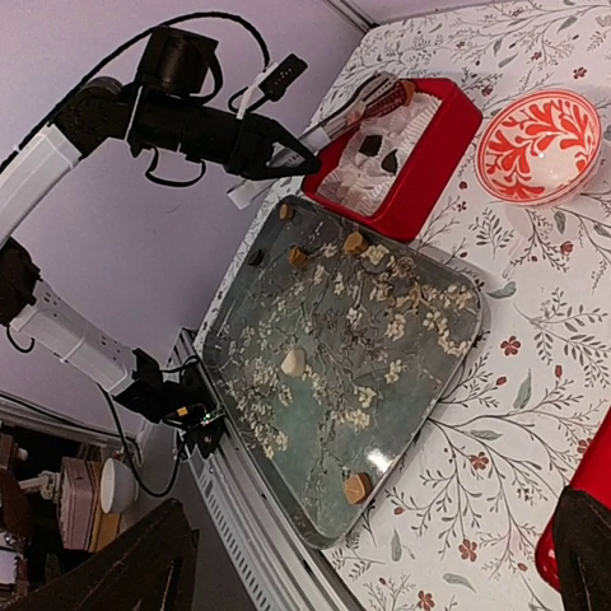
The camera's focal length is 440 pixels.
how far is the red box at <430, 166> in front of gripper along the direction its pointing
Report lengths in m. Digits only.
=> 0.388
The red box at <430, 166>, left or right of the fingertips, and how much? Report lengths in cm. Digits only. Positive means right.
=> 6.4
